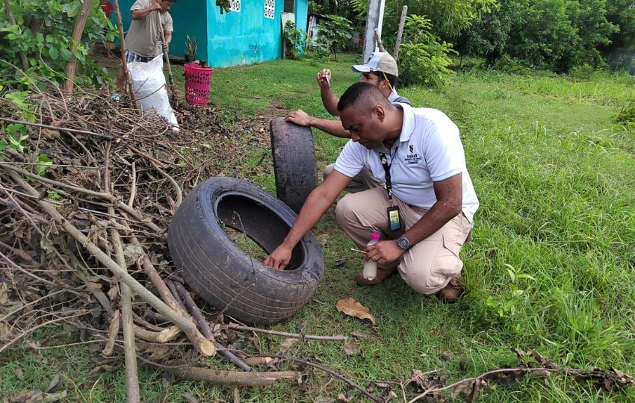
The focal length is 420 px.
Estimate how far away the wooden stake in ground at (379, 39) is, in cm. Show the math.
Endpoints: (375, 28), (382, 52)
Actual span ≈ 37.9 cm
Span in the image = √((382 − 375)² + (52 − 28)²) = 25 px
Depth = focal length × actual span / span in the image = 420 × 37.9 / 25 = 636.7 cm
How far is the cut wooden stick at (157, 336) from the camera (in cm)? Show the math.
Endpoints: (134, 331), (181, 332)
Actual span ≈ 21.4 cm
Span in the image = √((181 − 134)² + (332 − 331)²) = 47 px
Depth = focal length × actual span / span in the image = 420 × 21.4 / 47 = 191.2 cm
